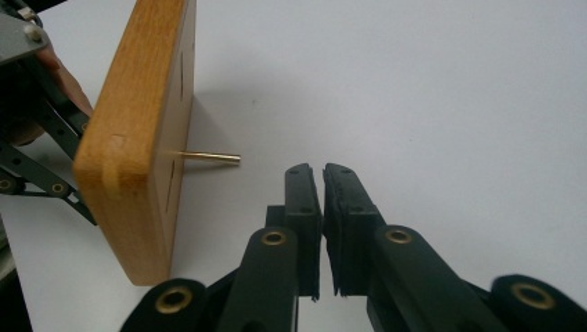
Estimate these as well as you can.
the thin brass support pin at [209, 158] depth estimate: 22.2 cm
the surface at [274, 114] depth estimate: 24.4 cm
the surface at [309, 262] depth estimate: 7.5 cm
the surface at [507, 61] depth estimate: 24.4 cm
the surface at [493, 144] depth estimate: 20.3 cm
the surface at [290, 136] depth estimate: 22.9 cm
